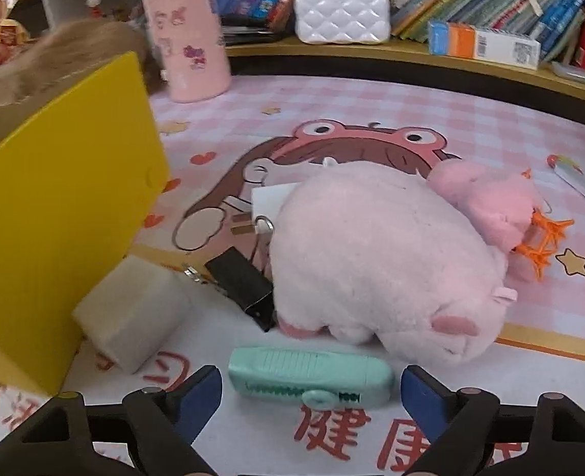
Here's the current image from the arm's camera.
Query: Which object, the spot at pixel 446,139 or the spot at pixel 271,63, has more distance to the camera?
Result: spot at pixel 271,63
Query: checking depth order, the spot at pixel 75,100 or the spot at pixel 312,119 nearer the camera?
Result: spot at pixel 75,100
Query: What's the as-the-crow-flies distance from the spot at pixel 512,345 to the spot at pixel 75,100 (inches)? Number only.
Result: 10.9
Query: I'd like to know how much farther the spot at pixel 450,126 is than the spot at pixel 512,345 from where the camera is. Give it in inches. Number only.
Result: 7.2
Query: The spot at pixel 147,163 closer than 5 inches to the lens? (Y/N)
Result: N.
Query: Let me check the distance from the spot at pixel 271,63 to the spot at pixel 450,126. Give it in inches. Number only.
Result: 12.7
